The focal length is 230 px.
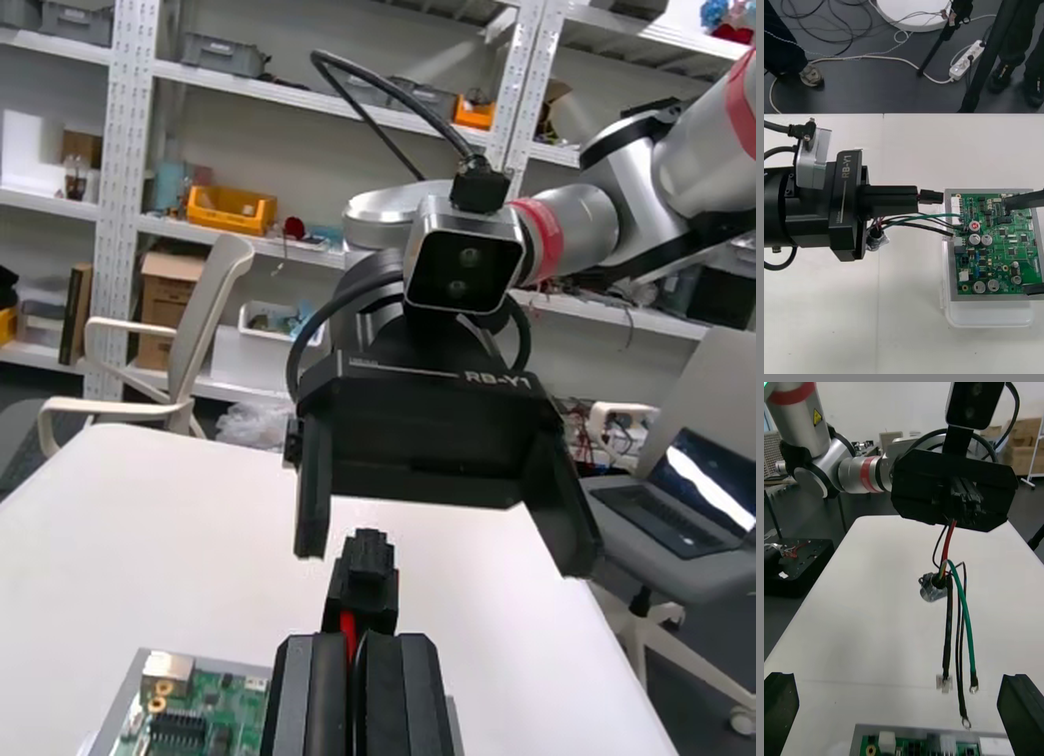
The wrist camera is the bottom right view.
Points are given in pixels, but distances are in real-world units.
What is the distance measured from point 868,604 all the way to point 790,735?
0.316 metres

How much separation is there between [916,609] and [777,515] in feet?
11.636

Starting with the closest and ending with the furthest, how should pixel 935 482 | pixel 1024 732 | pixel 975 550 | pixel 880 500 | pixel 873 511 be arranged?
1. pixel 1024 732
2. pixel 935 482
3. pixel 975 550
4. pixel 873 511
5. pixel 880 500

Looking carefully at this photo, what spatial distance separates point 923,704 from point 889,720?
0.206ft

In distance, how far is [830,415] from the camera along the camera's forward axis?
4073mm

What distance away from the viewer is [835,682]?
1.404 feet

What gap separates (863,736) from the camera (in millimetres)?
224

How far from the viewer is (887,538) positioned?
938mm

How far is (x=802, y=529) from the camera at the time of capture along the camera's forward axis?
2.955m

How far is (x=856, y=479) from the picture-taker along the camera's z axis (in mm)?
462

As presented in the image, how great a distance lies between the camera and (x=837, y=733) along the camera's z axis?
0.355 m

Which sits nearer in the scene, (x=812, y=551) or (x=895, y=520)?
(x=895, y=520)

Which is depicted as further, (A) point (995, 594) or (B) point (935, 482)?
(A) point (995, 594)

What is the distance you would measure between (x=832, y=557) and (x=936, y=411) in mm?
4185

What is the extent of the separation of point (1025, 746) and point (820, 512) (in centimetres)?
373.8

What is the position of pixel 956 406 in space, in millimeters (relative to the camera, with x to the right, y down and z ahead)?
(52, -153, 212)

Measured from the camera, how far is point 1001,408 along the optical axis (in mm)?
3837

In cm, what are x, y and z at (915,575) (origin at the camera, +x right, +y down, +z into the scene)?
(4.5, 1.9, 71.1)

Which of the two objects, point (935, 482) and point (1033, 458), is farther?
point (1033, 458)

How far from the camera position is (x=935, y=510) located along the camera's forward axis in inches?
8.88

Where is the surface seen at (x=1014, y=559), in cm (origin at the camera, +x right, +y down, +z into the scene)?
(37.8, -3.2, 75.9)

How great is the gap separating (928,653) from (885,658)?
0.088 m

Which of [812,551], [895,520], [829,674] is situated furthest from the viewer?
[812,551]
